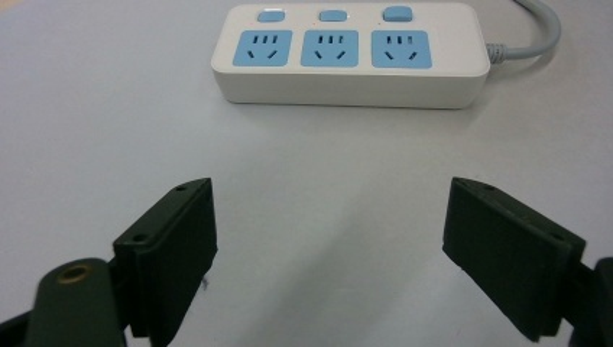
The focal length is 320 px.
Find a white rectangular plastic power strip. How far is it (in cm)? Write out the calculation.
Location: (359, 54)
Opposite edges: (214, 55), (486, 55)
Apparent size = 486 - 214 = 272 px
Real size: about 16.5 cm
Depth = focal length * real size / apparent size = 320 * 16.5 / 272 = 19.4 cm
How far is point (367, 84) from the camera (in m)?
0.188
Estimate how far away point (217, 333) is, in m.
0.144
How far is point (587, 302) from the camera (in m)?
0.061
